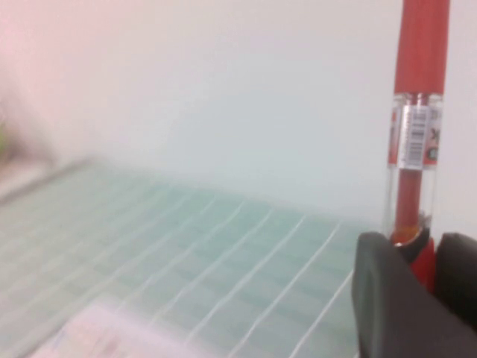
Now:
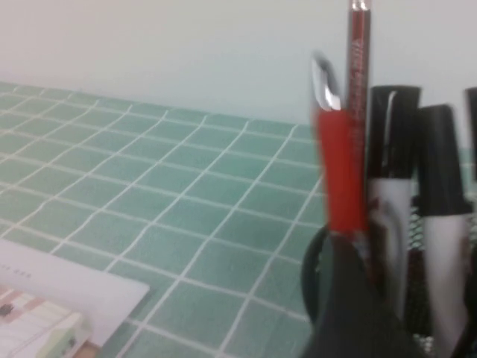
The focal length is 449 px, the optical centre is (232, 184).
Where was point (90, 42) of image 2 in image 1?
[204, 162]
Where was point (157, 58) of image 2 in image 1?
[257, 177]
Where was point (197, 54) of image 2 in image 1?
[289, 176]
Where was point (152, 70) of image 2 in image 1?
[252, 185]
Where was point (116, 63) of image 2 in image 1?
[223, 178]
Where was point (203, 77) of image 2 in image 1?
[293, 193]
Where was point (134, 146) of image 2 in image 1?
[237, 249]
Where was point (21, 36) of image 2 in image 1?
[150, 154]
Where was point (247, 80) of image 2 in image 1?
[330, 199]
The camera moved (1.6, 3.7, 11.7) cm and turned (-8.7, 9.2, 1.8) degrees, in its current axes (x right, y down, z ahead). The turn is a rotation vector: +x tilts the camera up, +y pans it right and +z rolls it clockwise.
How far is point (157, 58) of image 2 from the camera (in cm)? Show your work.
Match in image 1: (257, 177)
Lens distortion: small
With the camera's turn undone = (257, 177) rotated by (8.7, -9.2, -1.8) degrees = (183, 108)
Shift in y = 108 - 58 = 50 px
Pixels from centre = 108 - 184 = -76 px
Depth = (focal length · move down - pixels from centre · move ahead) / shift = (449 · 3.7 - (-76) · 11.7) / 50 = (1661.3 - (-889.2)) / 50 = 2550.5 / 50 = 51.0 cm
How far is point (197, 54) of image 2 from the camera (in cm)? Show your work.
Match in image 1: (289, 176)
Lens distortion: small
With the camera's turn undone = (289, 176) rotated by (8.7, -9.2, -1.8) degrees = (215, 107)
Shift in y = 107 - 54 = 53 px
Pixels from centre = 107 - 184 = -77 px
Depth = (focal length · move down - pixels from centre · move ahead) / shift = (449 · 3.7 - (-77) · 11.7) / 53 = (1661.3 - (-900.9)) / 53 = 2562.2 / 53 = 48.3 cm
